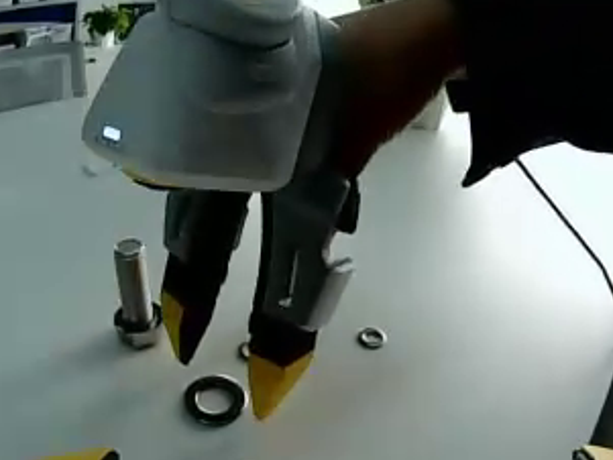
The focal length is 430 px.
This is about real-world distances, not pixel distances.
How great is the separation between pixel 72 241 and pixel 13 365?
16.2cm

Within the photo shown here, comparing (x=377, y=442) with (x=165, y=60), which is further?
(x=377, y=442)

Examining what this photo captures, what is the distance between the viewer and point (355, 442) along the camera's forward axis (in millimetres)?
213

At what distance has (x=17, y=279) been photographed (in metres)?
0.300

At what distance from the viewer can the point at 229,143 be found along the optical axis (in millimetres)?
117

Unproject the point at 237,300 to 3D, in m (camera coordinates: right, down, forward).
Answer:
(-0.052, 0.051, 0.315)

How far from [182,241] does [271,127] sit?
0.105 metres

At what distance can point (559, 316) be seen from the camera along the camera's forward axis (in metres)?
0.344

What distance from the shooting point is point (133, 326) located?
251mm

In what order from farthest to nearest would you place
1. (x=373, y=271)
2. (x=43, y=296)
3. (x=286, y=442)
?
1. (x=373, y=271)
2. (x=43, y=296)
3. (x=286, y=442)

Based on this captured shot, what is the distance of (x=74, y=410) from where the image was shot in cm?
20.3

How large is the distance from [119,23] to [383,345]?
320.2 centimetres

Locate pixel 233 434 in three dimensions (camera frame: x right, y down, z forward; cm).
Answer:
(-4.0, 10.8, 20.9)

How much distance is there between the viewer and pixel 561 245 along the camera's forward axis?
492 mm

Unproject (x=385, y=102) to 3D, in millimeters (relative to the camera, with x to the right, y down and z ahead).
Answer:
(31, -51, 165)

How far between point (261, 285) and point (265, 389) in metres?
0.052

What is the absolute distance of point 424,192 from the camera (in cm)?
57.7

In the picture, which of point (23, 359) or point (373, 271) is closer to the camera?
point (23, 359)

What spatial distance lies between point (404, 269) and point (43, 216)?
1.224 feet

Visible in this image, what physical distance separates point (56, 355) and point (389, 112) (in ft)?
0.797

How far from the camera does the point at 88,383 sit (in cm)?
22.2

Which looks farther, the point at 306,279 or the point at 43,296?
the point at 43,296

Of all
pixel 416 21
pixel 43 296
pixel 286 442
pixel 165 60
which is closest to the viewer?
pixel 165 60
